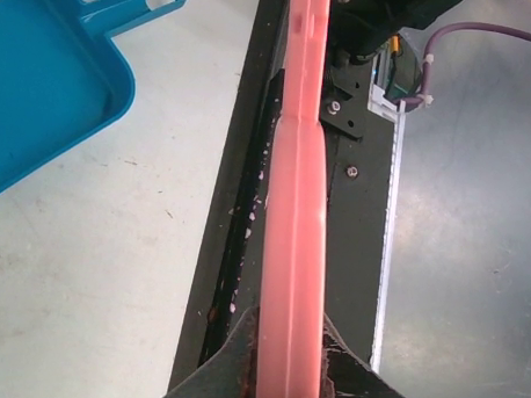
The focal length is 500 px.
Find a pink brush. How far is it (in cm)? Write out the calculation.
Pixel: (291, 306)
Endpoints: (266, 225), (325, 228)
Span in pixels = sqrt((325 - 266)^2 + (228 - 225)^2) = 59 px
Real span: about 1.0 cm
Distance from the camera = focal length * real span / span in pixels = 500 * 1.0 / 59 = 8.5 cm
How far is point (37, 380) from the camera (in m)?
0.261
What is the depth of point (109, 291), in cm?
29.1
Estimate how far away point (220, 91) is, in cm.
36.4
